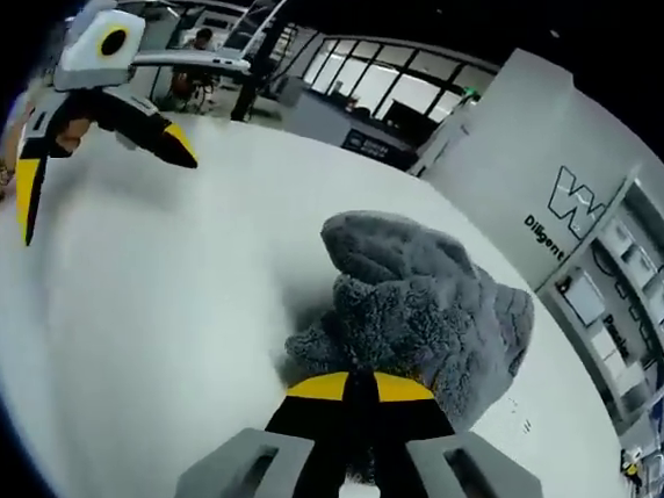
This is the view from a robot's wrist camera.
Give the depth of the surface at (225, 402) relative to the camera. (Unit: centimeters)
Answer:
10.7 centimeters or so.
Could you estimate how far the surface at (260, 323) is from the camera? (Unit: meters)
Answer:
Its depth is about 0.159 meters.
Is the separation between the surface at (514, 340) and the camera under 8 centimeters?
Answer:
no
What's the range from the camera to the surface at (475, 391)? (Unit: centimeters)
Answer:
Estimated at 10.2 centimeters.
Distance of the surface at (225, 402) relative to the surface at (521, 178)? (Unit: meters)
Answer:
About 2.633 meters, straight-line.
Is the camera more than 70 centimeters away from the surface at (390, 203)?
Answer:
no
